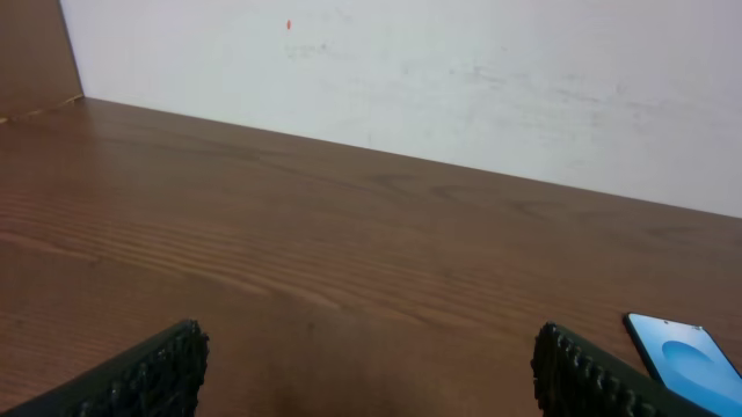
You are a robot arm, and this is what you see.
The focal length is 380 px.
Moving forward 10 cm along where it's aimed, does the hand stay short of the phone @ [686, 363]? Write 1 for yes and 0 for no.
1
